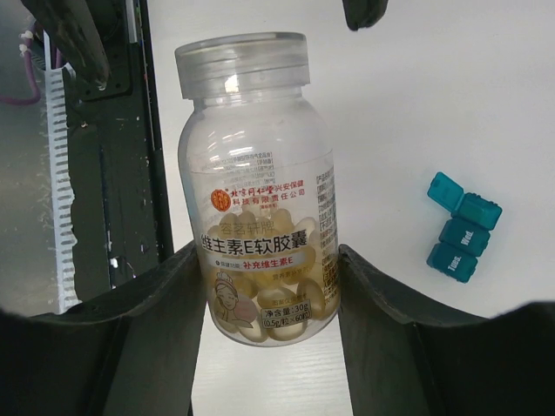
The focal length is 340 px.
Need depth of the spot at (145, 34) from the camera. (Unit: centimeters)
around 43.4 centimeters

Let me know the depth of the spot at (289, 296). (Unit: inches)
around 4.2 inches

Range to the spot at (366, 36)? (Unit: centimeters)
around 39.8 centimeters

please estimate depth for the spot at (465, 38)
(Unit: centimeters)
around 38.4 centimeters

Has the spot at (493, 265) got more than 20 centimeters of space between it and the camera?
yes

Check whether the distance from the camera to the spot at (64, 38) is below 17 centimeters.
yes

